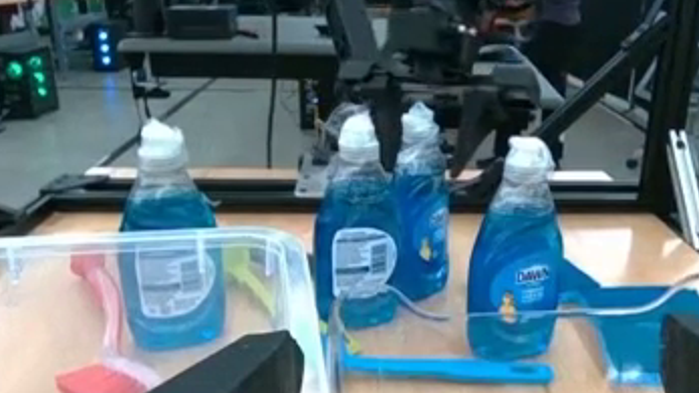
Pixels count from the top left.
How far back from the lens is the point at (260,313)? Use a full sentence.
=> Relative to the camera, the point at (260,313) sits at a depth of 0.330 meters.
What's the length of the vector from the point at (232,196) to the point at (168,301)? Use a full sentence.
=> In the real scene, the point at (232,196) and the point at (168,301) are separated by 0.462 meters, point to point.
How much distance separates the camera from the point at (79,85)? Use a full sentence.
=> The camera sees the point at (79,85) at a depth of 5.473 meters.
Looking at this photo, what's the depth of the point at (514,109)? Use a full sentence.
=> The point at (514,109) has a depth from the camera of 0.569 meters.
How far from the camera would you say the point at (516,55) is? Use a full sentence.
=> The camera is separated from the point at (516,55) by 0.548 meters.
